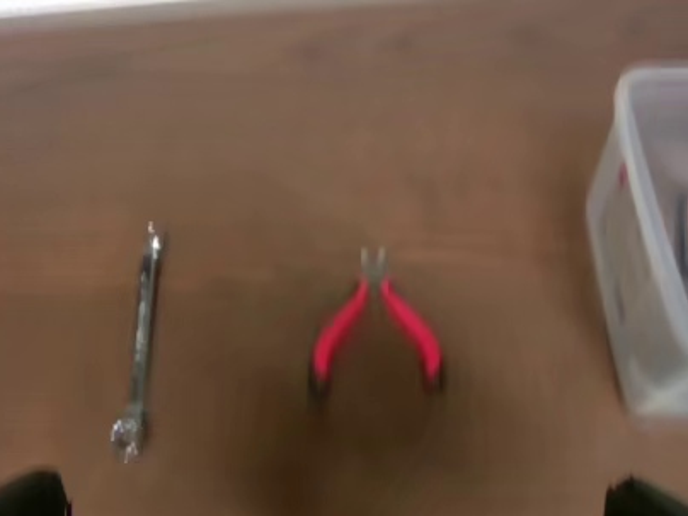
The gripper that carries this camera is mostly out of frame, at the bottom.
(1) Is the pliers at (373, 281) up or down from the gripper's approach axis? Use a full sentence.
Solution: For pointing at the pliers at (373, 281), the required vertical shift in the gripper's own frame is down.
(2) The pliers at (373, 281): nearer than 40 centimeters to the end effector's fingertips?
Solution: yep
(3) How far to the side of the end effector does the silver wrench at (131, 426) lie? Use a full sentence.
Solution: The horizontal offset in the image from the tool tip to the silver wrench at (131, 426) is 11.8 centimeters to the left.
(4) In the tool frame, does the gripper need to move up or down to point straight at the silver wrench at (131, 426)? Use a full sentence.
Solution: In the end effector's frame, pointing straight at the silver wrench at (131, 426) requires the gripper to move down.
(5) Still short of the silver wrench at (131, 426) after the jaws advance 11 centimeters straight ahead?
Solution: yep
